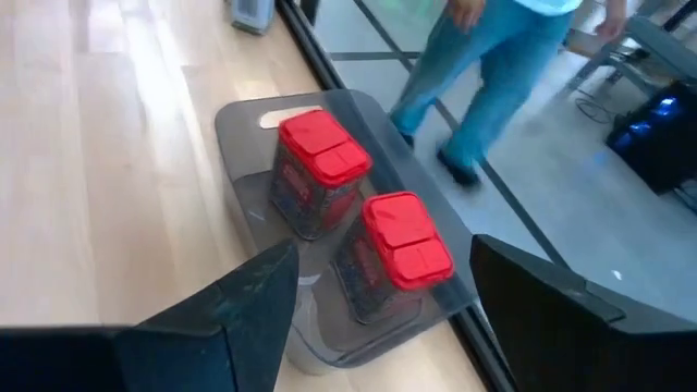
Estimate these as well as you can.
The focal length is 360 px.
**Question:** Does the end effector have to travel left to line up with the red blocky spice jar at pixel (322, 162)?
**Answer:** yes

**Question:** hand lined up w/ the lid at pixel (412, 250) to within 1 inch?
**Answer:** no

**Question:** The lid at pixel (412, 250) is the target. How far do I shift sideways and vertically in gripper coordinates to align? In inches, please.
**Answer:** right: 1.2; down: 2.1

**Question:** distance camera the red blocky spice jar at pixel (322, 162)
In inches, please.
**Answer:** 9.6

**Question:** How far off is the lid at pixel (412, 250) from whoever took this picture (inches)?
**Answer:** 8.8

